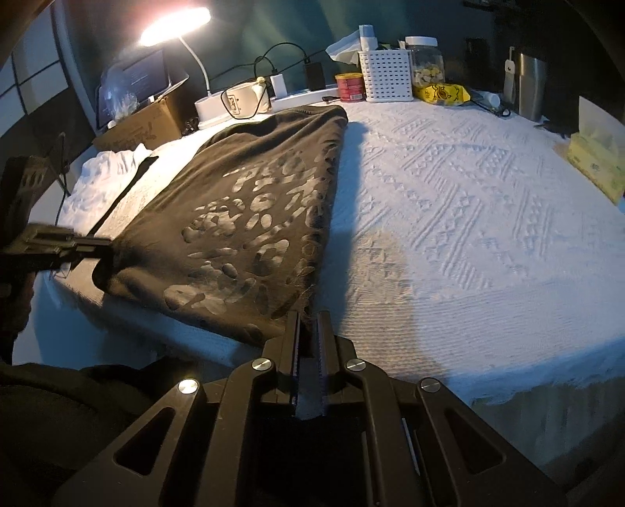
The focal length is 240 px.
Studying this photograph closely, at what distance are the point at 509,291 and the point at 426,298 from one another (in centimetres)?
6.5

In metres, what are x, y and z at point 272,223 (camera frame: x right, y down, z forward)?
(-0.028, -0.032, 0.193)

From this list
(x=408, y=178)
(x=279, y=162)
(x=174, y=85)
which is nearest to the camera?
(x=408, y=178)

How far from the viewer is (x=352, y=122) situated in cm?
33.7

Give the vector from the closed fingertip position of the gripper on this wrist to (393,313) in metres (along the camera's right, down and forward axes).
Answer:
(0.052, -0.005, 0.012)

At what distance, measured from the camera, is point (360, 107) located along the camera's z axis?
38.9 cm

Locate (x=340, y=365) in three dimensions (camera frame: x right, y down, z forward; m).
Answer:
(0.011, 0.036, 0.081)

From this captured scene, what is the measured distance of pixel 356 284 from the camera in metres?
0.160

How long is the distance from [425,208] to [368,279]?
0.087 m

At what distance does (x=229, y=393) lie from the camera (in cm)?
6.4

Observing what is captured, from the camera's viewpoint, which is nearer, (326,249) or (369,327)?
(369,327)

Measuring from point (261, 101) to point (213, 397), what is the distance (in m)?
0.545

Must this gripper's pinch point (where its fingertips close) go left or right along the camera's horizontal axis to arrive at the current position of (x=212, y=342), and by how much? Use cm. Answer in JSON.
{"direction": "left", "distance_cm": 6.4}

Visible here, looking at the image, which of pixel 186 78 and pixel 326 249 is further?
pixel 186 78

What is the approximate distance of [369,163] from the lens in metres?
0.246

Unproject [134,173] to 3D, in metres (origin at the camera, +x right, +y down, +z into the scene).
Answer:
(-0.373, -0.193, 0.400)

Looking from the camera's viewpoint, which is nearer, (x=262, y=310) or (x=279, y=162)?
(x=262, y=310)

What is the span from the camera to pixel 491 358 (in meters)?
0.104

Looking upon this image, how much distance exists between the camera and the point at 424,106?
346 mm

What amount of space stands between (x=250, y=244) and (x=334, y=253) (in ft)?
0.209

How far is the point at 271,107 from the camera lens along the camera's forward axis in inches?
18.32

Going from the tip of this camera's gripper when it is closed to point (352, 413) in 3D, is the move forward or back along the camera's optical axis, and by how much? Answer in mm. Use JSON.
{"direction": "back", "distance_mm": 62}

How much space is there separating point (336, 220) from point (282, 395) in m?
0.156

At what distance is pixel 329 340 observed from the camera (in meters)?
0.094

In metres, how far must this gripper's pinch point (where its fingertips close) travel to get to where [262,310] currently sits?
0.033

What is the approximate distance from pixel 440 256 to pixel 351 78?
1.387 feet

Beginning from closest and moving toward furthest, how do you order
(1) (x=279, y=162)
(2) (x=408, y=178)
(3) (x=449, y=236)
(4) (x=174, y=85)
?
(3) (x=449, y=236)
(2) (x=408, y=178)
(1) (x=279, y=162)
(4) (x=174, y=85)
